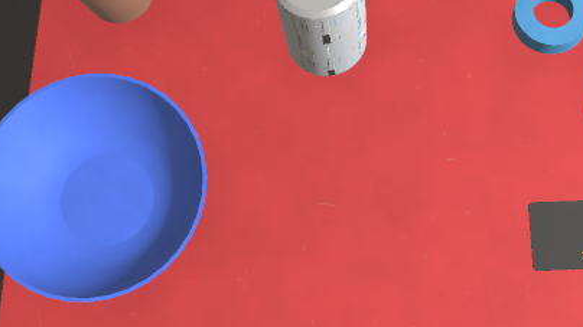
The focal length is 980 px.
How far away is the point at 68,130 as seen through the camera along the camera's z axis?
795mm

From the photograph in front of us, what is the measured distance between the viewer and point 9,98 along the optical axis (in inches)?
62.42

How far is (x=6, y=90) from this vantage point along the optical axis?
1590 mm

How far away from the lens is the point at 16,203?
2.550 ft

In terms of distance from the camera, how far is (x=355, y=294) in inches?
29.69

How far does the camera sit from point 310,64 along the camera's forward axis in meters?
0.780

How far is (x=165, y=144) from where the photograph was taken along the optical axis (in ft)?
2.570

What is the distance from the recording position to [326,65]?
0.777 meters
